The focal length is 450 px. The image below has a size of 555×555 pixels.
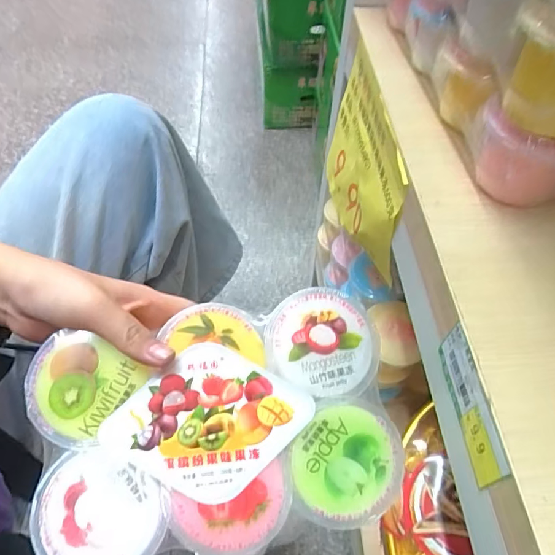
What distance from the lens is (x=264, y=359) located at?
0.847 ft

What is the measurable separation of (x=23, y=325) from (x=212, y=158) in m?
0.939

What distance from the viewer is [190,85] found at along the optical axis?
4.222 ft

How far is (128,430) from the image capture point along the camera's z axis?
0.794 ft

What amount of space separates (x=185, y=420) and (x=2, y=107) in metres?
1.235

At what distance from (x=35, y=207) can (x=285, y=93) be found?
869mm

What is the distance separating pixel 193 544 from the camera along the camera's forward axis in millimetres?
232

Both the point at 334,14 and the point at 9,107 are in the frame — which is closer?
the point at 334,14

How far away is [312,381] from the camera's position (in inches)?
10.23

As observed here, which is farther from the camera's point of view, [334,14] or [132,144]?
[334,14]

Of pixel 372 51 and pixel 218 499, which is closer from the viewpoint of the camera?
pixel 218 499

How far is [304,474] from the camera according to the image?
24.7cm

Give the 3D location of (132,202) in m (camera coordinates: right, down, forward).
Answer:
(-0.139, -0.072, 0.430)

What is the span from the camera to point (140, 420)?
24.4 centimetres

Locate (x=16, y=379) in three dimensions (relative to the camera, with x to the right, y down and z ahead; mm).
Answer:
(-233, 91, 398)

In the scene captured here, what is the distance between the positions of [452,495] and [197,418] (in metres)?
0.304

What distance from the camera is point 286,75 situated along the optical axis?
1.082 metres

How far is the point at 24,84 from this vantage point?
1270 millimetres

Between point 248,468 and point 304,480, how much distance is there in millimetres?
32

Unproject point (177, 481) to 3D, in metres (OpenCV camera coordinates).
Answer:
(-0.054, 0.109, 0.238)

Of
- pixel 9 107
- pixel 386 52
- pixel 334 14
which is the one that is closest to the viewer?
pixel 386 52

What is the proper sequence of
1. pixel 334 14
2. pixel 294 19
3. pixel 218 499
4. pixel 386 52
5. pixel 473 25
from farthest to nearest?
pixel 294 19, pixel 334 14, pixel 386 52, pixel 473 25, pixel 218 499

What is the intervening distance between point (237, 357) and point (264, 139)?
3.224ft
